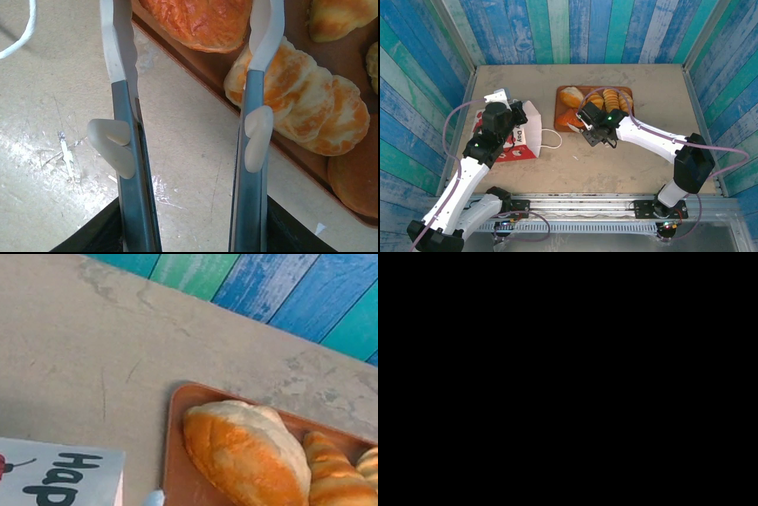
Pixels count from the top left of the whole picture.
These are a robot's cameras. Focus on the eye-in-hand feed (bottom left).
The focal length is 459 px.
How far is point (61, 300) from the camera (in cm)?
50.5
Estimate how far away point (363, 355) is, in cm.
73.2
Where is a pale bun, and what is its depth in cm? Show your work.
Location: (247, 457)
Opposite edges: (219, 491), (285, 426)
Span in pixels = √((285 - 219)² + (491 - 426)²) = 93 px
True span ≈ 9.0 cm
Depth = focal length × true span / span in pixels = 459 × 9.0 / 93 = 44.4 cm
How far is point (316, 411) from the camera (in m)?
0.585
